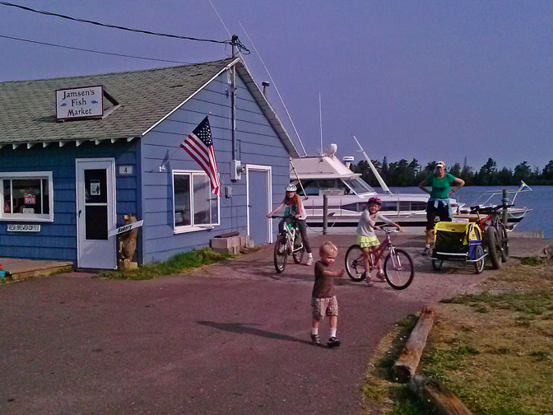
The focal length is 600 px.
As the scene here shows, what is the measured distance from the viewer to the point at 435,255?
1169 centimetres

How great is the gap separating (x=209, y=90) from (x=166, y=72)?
222 cm

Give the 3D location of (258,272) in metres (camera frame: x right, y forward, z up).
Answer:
(-0.36, 12.20, -1.31)

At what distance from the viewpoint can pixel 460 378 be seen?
549 centimetres

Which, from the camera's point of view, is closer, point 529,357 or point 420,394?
point 420,394

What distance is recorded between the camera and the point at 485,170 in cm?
6221

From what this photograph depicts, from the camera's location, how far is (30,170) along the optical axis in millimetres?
13153

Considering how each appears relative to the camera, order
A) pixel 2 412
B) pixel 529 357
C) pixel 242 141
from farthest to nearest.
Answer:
1. pixel 242 141
2. pixel 529 357
3. pixel 2 412

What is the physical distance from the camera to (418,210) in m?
22.2

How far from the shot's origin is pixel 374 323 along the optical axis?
7.85 meters

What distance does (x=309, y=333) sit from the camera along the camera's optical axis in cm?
730

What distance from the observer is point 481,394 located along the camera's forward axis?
5.06m

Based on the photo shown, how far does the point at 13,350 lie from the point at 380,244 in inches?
236

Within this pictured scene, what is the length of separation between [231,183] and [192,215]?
2025 millimetres

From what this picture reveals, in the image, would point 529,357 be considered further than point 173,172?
No

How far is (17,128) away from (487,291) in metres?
10.7

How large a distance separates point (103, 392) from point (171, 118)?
336 inches

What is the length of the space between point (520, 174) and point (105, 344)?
203 feet

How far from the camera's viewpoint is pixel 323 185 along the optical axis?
956 inches

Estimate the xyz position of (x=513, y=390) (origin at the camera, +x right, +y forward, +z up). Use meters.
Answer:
(2.03, 5.14, -1.56)

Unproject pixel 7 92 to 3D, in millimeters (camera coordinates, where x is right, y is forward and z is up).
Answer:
(-7772, 17332, 3320)

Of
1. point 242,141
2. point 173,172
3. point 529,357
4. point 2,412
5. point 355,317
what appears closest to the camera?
point 2,412
